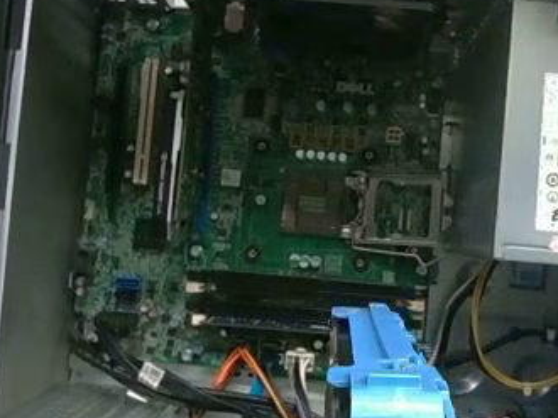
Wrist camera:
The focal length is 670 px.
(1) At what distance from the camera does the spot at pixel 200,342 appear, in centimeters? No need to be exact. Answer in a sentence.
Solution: From the lens, the spot at pixel 200,342 is about 46cm away.
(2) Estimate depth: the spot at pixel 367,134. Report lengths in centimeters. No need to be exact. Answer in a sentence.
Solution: Measured from the camera, the spot at pixel 367,134 is 46cm away.
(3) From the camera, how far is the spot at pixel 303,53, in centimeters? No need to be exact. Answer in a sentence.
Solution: Looking through the camera, the spot at pixel 303,53 is about 47cm away.
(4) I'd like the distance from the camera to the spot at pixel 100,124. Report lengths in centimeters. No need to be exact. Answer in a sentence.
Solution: In camera coordinates, the spot at pixel 100,124 has a depth of 48cm.
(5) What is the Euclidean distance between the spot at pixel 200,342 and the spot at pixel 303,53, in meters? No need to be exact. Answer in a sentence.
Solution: The distance from the spot at pixel 200,342 to the spot at pixel 303,53 is 0.21m.
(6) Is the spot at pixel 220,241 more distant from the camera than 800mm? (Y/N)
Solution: N
